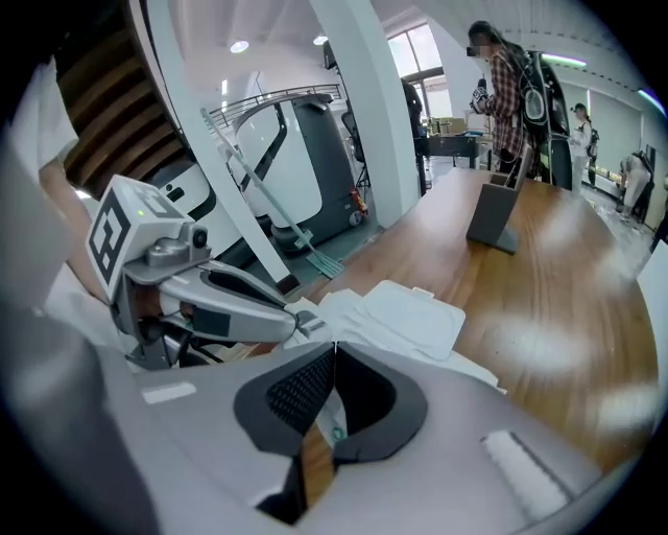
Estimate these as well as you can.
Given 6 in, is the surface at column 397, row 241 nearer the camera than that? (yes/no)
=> No
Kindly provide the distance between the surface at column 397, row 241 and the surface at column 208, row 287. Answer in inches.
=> Straight line: 11.2 in.
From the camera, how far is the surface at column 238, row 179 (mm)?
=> I'd say 1419 mm.
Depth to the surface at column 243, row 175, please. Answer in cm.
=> Looks like 136.8 cm.
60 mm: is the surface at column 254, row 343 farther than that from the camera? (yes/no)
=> Yes
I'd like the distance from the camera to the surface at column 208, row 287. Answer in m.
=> Maybe 0.094 m.
